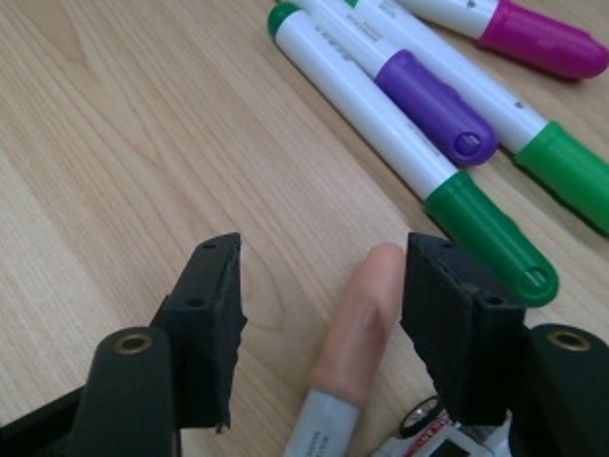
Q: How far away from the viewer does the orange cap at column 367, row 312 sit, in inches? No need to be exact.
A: About 5 in
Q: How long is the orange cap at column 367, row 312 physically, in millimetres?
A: About 48 mm
